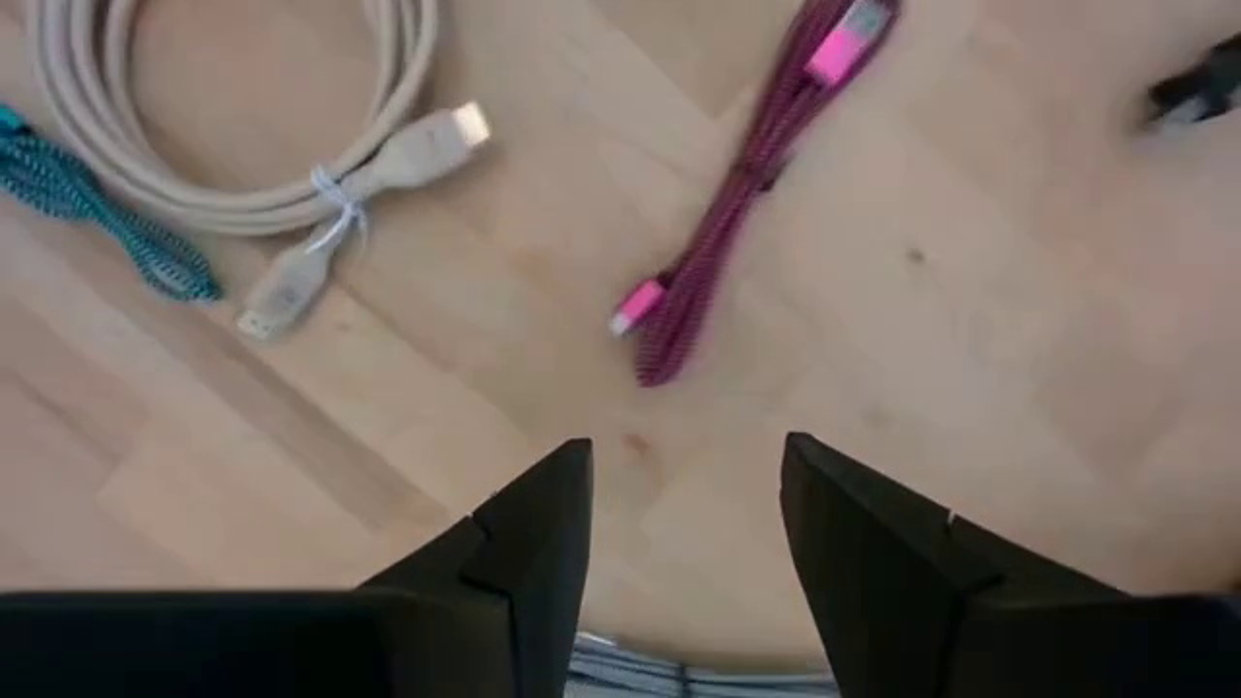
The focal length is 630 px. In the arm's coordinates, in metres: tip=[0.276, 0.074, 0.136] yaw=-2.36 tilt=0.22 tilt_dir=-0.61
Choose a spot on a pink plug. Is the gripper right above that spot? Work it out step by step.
Pink plug: pixel (644, 297)
Where the gripper would land: (665, 355)
Gap right in the image ≈ -0.008 m
Gap up in the image ≈ 0.022 m
Image right, in the arm's axes = (cos(yaw), sin(yaw)) = (cos(-2.36), sin(-2.36)) = (-0.710, -0.704)
Image up, in the arm's axes = (-sin(yaw), cos(yaw)) = (0.704, -0.710)
Move = gap right × image right + gap up × image up = -0.008 × (-0.710, -0.704) + 0.022 × (0.704, -0.710) = (0.021, -0.010) m
New position = tip + move = (0.276, 0.074) + (0.021, -0.010) = (0.297, 0.064) m
Length of the move = √(0.021² + (-0.010)²) = 0.023 m
Lined up (within 0.02 m)? 0.023 ≥ 0.02, so no
